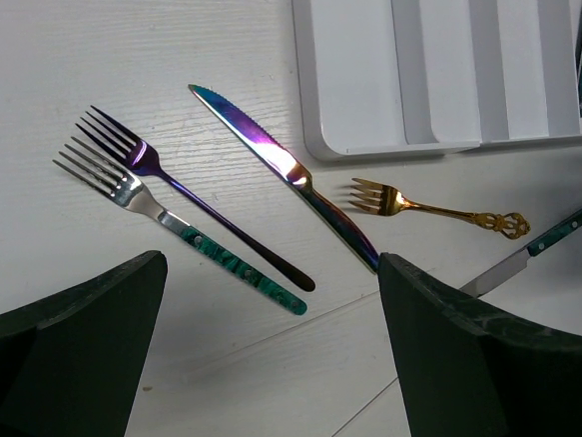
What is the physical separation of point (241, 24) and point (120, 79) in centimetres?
10.3

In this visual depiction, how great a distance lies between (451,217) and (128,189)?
27.8 cm

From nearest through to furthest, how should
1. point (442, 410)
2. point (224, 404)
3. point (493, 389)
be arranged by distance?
point (493, 389) → point (442, 410) → point (224, 404)

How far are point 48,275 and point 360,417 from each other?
27.6cm

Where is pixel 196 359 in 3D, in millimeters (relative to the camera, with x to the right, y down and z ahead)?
(-73, 109, 301)

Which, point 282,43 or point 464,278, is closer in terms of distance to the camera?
point 282,43

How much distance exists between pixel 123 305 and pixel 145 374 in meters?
0.209

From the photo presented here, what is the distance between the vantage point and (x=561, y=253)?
395mm

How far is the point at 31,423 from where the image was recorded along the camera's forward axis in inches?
2.91

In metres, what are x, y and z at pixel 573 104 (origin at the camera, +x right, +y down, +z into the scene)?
(0.263, -0.106, 0.366)

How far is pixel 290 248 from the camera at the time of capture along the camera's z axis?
320 millimetres

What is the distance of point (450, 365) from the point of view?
0.284 feet

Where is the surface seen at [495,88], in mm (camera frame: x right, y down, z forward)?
(180, -114, 346)

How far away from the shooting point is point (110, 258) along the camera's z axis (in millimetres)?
284

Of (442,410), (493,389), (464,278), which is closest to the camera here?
(493,389)

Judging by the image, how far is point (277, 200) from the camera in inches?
12.47

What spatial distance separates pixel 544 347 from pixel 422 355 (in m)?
0.045

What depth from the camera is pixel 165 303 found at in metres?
0.295

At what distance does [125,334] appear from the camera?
0.375ft

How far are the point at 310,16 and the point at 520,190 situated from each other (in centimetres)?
25.9

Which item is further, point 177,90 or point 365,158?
point 365,158

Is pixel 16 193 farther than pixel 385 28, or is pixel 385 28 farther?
pixel 385 28

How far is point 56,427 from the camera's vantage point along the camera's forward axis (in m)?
0.081
